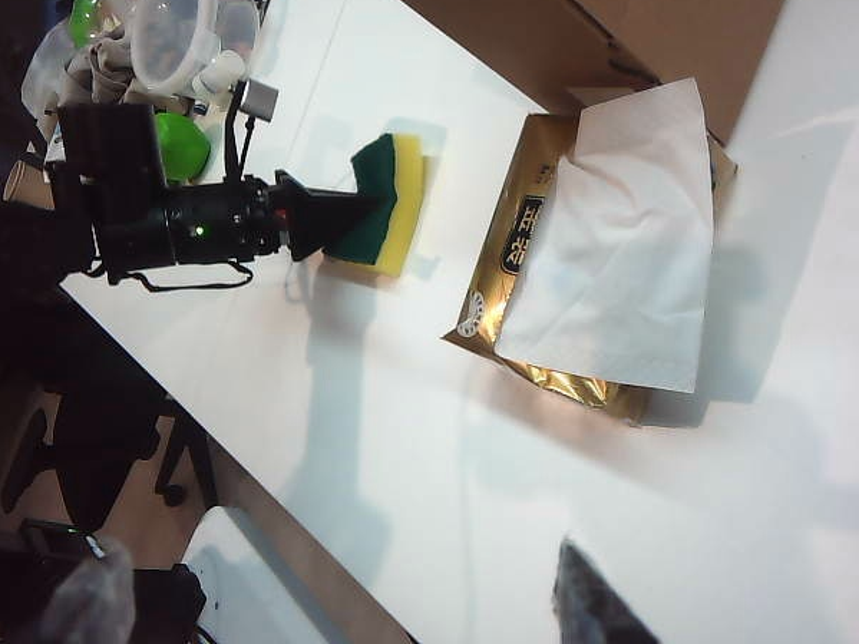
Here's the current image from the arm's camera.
**Seen from the camera, does the sponge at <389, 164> have to move closer or farther to get over to the cardboard box at <561, 23>?**
closer

**From the camera's view, does the cardboard box at <561, 23> sit to the right or to the left of the sponge?**
right

**Hey, if I want the gripper to keep clear of the cardboard box at <561, 23>, should it head down or up in the picture?**
down

